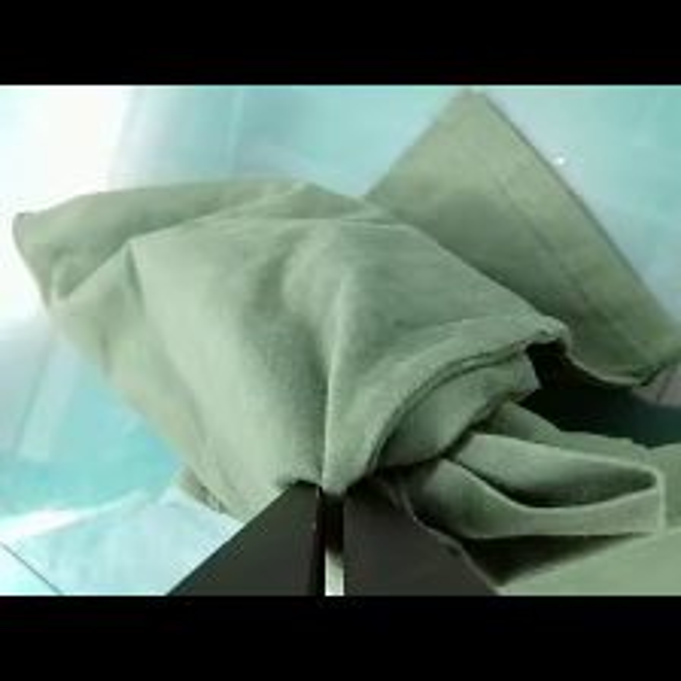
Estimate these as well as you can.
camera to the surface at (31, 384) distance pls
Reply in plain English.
The distance from the camera to the surface at (31, 384) comes out to 49.6 centimetres.
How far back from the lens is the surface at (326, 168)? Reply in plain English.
The distance from the camera to the surface at (326, 168) is 37.6 centimetres.
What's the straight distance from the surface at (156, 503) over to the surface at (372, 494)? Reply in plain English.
As the crow flies, the surface at (156, 503) to the surface at (372, 494) is 32.0 centimetres.
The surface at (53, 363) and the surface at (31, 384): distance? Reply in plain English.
Measured in 3D, the distance from the surface at (53, 363) to the surface at (31, 384) is 2.7 centimetres.
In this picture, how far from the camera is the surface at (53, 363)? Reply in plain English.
In camera coordinates, the surface at (53, 363) has a depth of 48.5 centimetres.
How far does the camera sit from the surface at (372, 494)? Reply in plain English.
The camera is separated from the surface at (372, 494) by 14.6 centimetres.
